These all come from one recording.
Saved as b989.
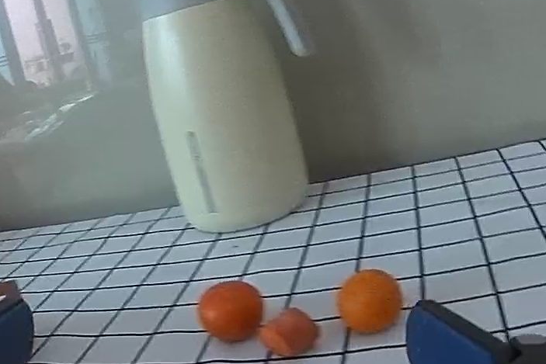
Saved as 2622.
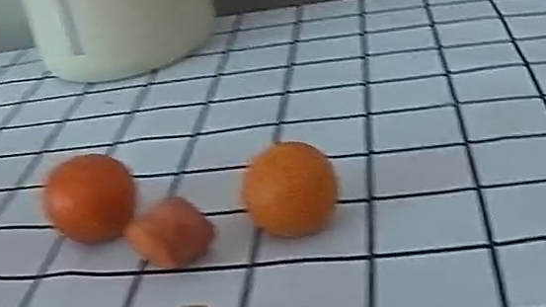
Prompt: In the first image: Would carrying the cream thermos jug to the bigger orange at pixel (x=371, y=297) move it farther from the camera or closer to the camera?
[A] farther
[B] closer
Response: [B]

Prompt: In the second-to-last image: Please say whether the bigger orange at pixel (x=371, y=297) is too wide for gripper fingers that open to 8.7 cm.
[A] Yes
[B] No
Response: [B]

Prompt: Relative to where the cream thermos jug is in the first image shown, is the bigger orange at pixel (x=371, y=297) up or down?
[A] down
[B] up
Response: [A]

